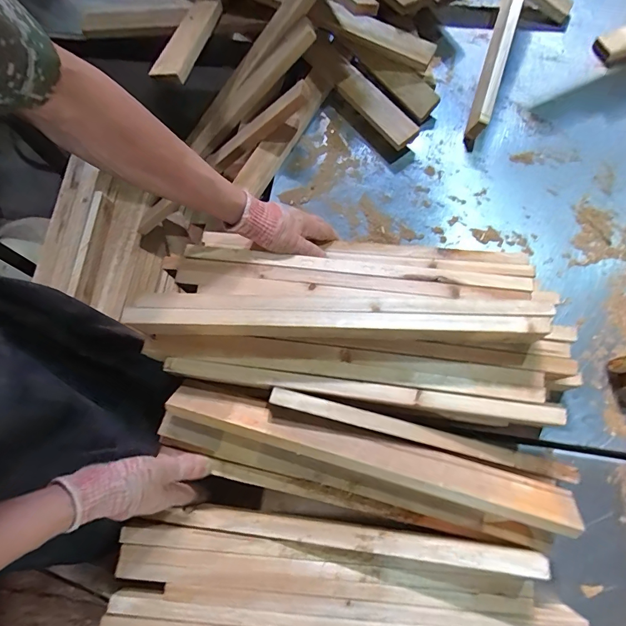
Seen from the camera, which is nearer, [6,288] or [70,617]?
[6,288]

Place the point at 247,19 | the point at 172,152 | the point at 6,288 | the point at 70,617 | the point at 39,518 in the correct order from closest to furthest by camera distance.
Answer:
the point at 39,518, the point at 172,152, the point at 6,288, the point at 247,19, the point at 70,617

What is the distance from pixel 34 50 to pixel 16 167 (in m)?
1.709

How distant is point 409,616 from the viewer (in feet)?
1.414

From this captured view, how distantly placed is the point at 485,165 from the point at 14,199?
1848mm

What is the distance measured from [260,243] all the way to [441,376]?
0.294 metres

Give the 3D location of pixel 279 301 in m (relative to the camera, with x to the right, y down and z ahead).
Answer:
(-0.038, -0.013, 0.457)

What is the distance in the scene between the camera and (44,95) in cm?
35.1

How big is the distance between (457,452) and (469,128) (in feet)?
1.897

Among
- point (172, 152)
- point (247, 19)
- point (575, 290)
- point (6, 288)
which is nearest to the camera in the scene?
point (172, 152)

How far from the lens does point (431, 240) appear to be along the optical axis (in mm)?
636

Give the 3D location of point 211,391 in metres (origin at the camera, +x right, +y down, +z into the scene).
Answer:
(-0.131, 0.103, 0.503)

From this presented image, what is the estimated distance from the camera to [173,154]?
44.3 cm

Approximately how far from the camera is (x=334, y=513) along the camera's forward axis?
0.514 metres

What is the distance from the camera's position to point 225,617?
44.3cm

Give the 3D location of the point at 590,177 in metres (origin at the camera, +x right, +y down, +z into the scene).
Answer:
(0.485, -0.236, 0.645)

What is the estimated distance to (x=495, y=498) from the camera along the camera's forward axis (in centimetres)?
41.7

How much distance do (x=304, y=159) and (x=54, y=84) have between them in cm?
41.8

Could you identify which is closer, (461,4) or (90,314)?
(90,314)

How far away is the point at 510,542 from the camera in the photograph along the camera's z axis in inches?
17.00

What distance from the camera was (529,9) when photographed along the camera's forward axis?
2.570 feet

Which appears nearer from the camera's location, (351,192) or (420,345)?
(420,345)

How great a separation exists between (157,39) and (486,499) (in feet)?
3.602
